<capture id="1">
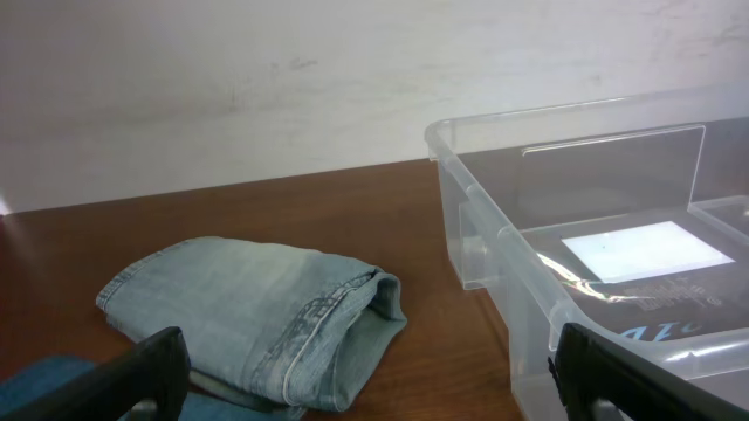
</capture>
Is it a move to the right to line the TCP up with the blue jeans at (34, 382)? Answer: No.
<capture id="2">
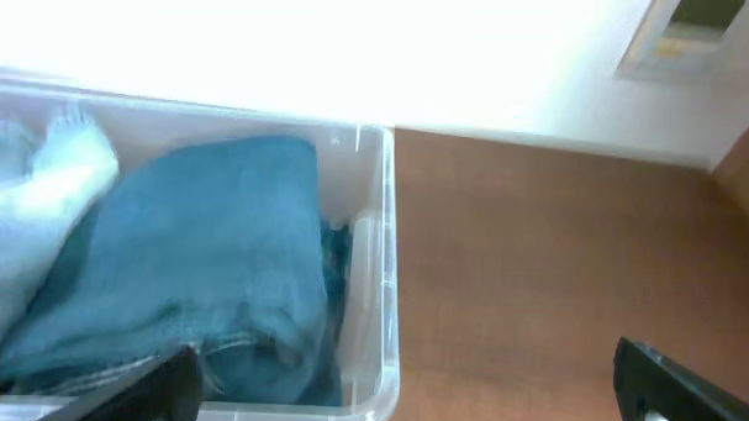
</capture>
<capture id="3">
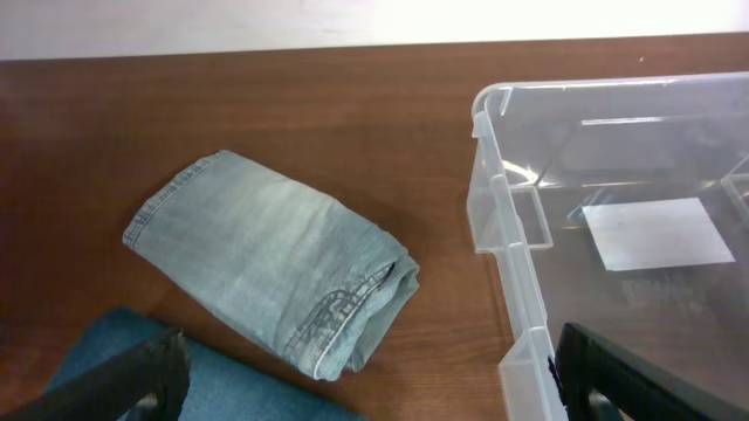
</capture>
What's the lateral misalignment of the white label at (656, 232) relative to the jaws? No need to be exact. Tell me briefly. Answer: Maybe 11 in right.
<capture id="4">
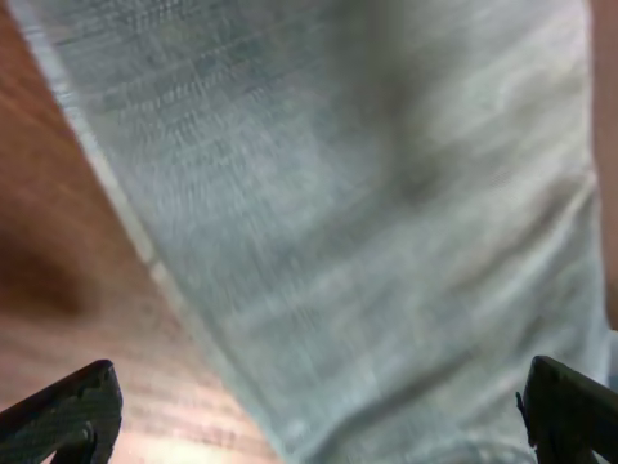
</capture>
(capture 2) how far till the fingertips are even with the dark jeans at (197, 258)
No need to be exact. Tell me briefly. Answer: Approximately 5 in.
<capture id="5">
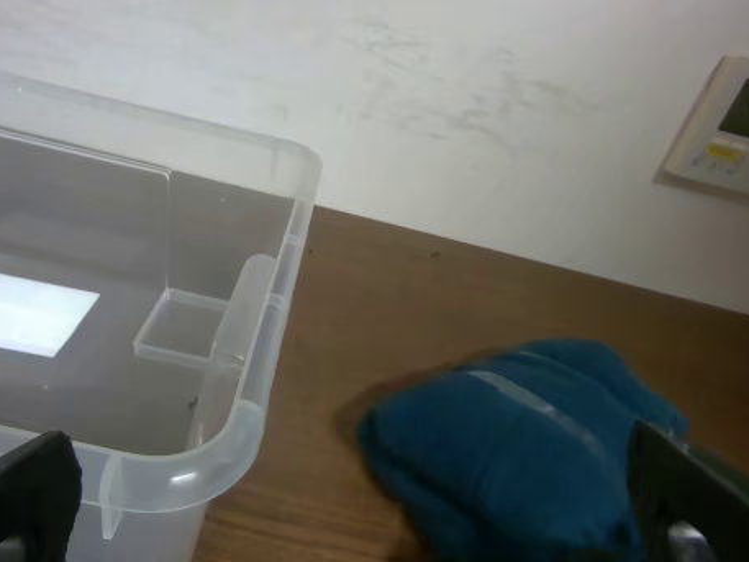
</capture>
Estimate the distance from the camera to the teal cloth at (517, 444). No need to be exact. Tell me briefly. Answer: That's 10 in.
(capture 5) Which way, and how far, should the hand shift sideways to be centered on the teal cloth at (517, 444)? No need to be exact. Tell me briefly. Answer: It's 4 in right.
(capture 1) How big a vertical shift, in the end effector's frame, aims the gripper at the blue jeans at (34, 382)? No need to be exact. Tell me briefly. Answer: Estimate: 5 in down.
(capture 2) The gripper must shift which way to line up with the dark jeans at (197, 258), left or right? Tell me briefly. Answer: Left, I think.
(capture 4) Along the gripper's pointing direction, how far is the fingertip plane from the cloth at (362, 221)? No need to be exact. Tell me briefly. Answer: Approx. 2 in.
